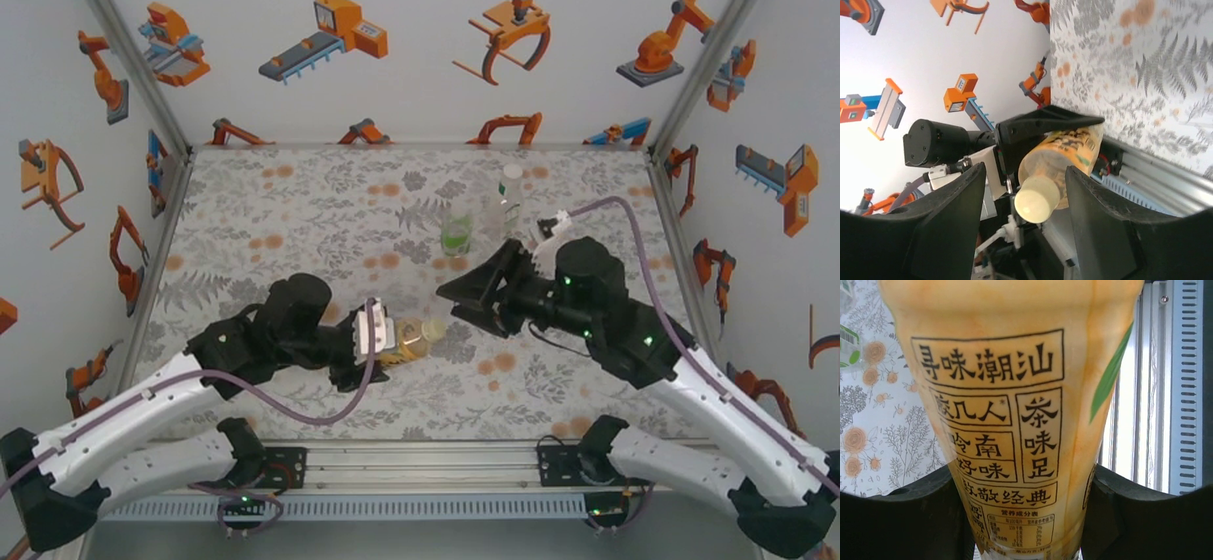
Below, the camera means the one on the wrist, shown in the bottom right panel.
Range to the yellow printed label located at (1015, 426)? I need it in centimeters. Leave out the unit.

6.0

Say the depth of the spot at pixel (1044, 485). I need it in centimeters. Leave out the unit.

7.2

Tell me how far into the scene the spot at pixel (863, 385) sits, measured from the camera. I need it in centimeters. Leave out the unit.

37.3

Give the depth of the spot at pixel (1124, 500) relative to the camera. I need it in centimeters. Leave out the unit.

6.4

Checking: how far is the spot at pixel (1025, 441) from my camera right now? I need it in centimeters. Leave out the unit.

6.2

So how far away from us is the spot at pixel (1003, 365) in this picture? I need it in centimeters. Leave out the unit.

5.1

